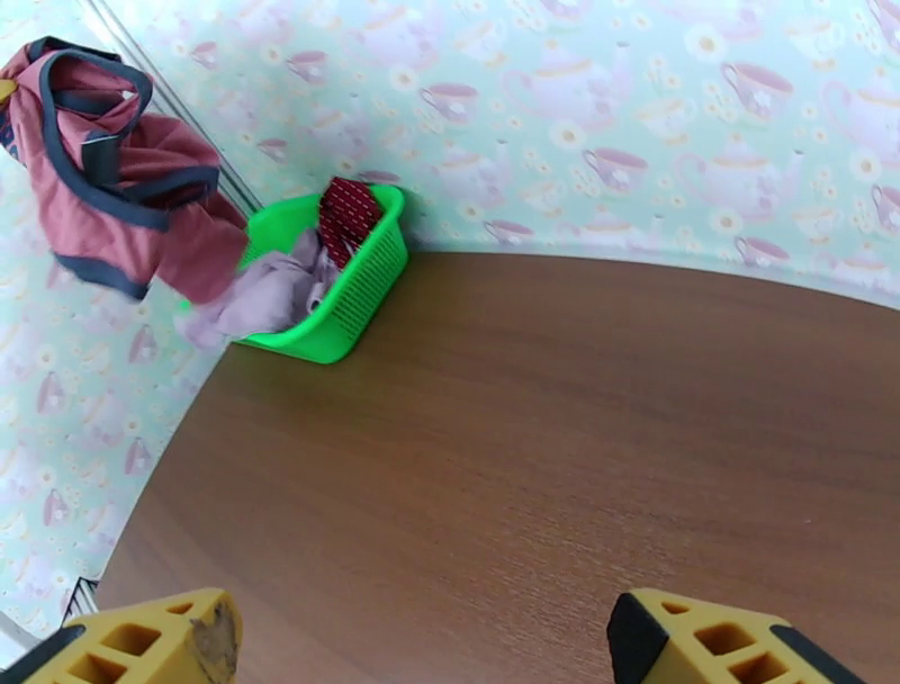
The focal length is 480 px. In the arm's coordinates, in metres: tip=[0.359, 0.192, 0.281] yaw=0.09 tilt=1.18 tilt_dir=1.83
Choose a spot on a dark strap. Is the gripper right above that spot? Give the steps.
Dark strap: at (110, 200)
Spot straight below the gripper: (579, 657)
Gap right in the image ≈ -0.260 m
Gap up in the image ≈ 0.272 m
Image right, in the arm's axes = (cos(yaw), sin(yaw)) = (cos(0.09), sin(0.09)) = (0.996, 0.090)
Image up, in the arm's axes = (-sin(yaw), cos(yaw)) = (-0.090, 0.996)
Move = gap right × image right + gap up × image up = -0.260 × (0.996, 0.090) + 0.272 × (-0.090, 0.996) = (-0.283, 0.248) m
New position = tip + move = (0.359, 0.192) + (-0.283, 0.248) = (0.076, 0.440) m
Distance to move = √((-0.283)² + 0.248²) = 0.376 m
Lined up (within 0.02 m)? 0.376 ≥ 0.02, so no
